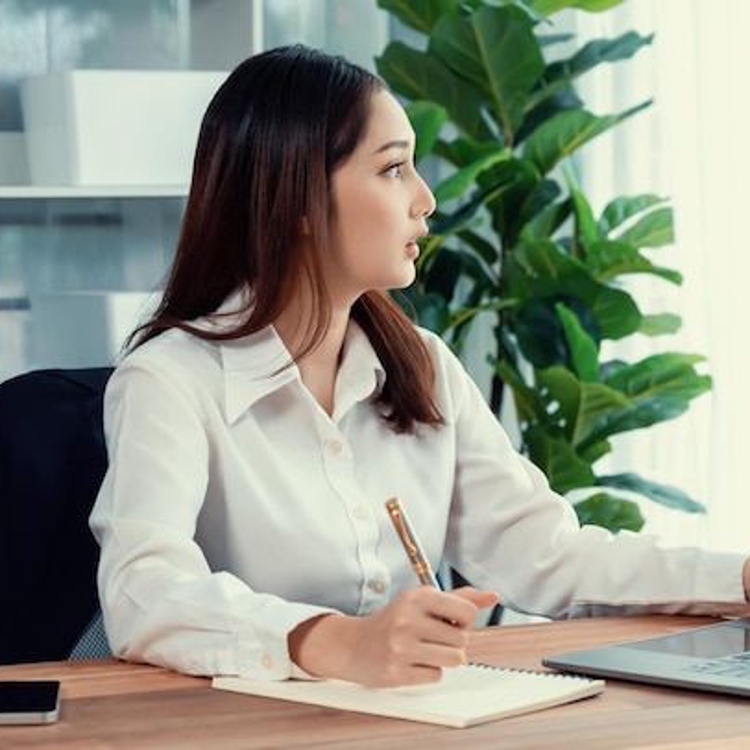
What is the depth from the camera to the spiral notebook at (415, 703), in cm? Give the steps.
Edge pixels: (213, 681), (602, 690)
Physical span parallel to the image plane ≈ 31.1 cm
Apparent span = √((602 − 213)² + (690 − 681)²) = 389 px
Focal length ≈ 2930 px
Depth = focal length × physical span ÷ apparent span = 2930 × 31.1 ÷ 389 = 234.2 cm
